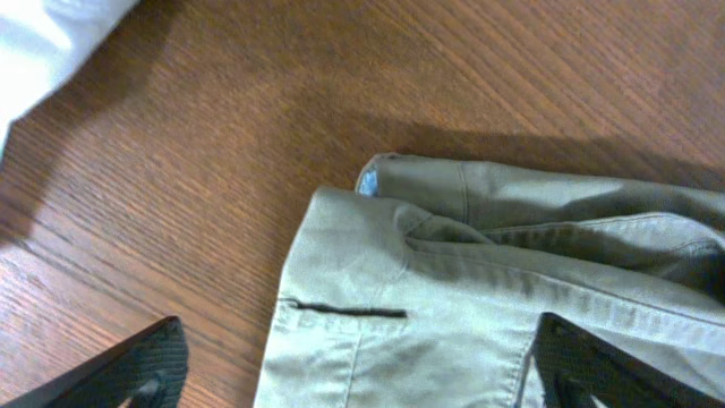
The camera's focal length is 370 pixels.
<question>Give me the range from the camera to the surface at (286,384). No need to be exact.</question>
<answer>Its depth is about 15 centimetres.</answer>
<question>Checking: how far is the surface at (122,132) from the surface at (308,161)? No need to be exact.</question>
<answer>Best guess: 8 centimetres.</answer>
<question>The surface at (320,204) is how far from the surface at (116,193)? No need to be exact.</question>
<answer>I'd say 9 centimetres.</answer>
<question>How far does the camera sit from the surface at (122,132)? No need to be exact.</question>
<answer>15 centimetres from the camera.</answer>
<question>If I drew a straight line from the surface at (264,79) to the surface at (286,384), how long would it be? No need to be exact.</question>
<answer>Roughly 13 centimetres.</answer>
<question>What's the depth to the surface at (308,161)? No need to be exact.</question>
<answer>Its depth is about 16 centimetres.</answer>
<question>Camera distance of the surface at (264,79)? No need to be exact.</question>
<answer>It's roughly 16 centimetres from the lens.</answer>
